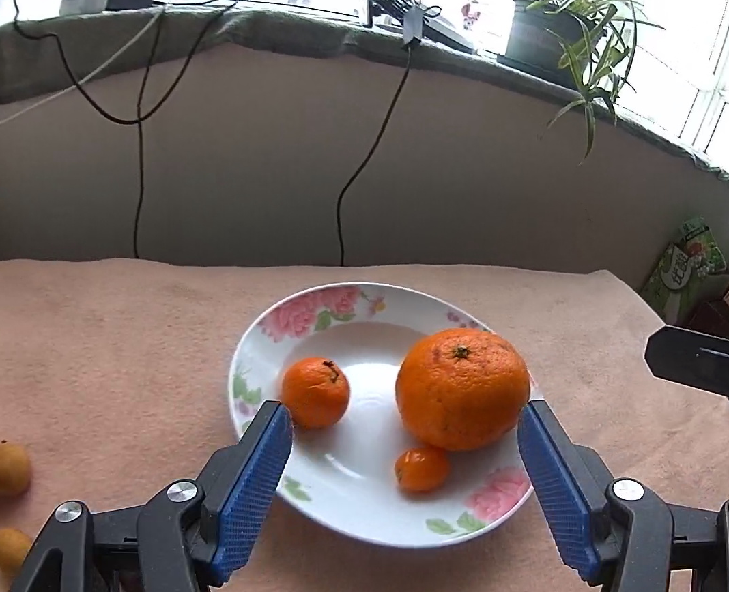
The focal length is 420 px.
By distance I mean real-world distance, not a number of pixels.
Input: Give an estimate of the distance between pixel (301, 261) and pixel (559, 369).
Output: 12.5 inches
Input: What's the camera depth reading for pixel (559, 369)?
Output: 12.0 inches
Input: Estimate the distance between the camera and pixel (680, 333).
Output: 4.5 inches
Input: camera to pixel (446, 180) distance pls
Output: 19.2 inches
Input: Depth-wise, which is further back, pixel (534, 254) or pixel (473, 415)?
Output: pixel (534, 254)
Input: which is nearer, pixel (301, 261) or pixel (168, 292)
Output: pixel (168, 292)
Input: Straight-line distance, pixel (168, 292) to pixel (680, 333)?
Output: 12.0 inches
